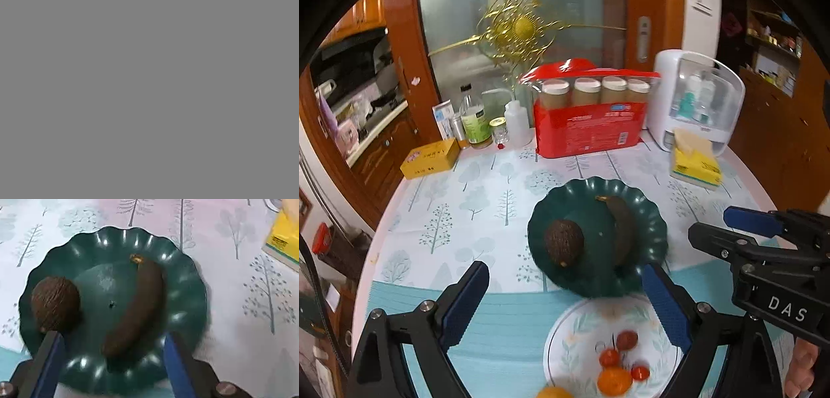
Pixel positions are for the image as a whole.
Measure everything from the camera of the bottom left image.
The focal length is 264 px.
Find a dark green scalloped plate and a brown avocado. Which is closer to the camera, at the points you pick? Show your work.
Dark green scalloped plate: pixel (182, 283), depth: about 33.9 cm
Brown avocado: pixel (55, 303), depth: about 29.7 cm
Depths: 29.7 < 33.9
Closer to the camera: brown avocado
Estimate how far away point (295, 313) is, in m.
0.305
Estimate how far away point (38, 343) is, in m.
0.308
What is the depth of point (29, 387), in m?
0.080
